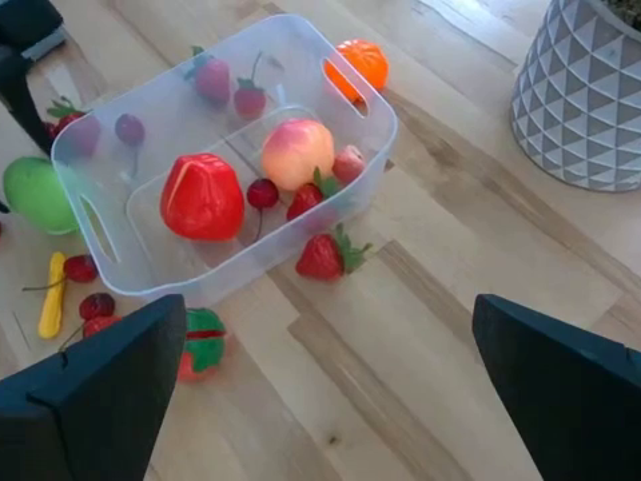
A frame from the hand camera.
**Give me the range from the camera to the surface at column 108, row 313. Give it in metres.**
Approx. 0.305 m.

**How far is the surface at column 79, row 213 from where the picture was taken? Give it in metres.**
Approx. 0.261 m.

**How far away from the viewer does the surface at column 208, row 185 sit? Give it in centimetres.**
Approx. 28.4 cm.

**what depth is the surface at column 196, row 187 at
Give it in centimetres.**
Approx. 28.2 cm.

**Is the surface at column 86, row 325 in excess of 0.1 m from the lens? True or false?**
True.

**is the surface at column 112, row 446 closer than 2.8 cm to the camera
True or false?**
False.

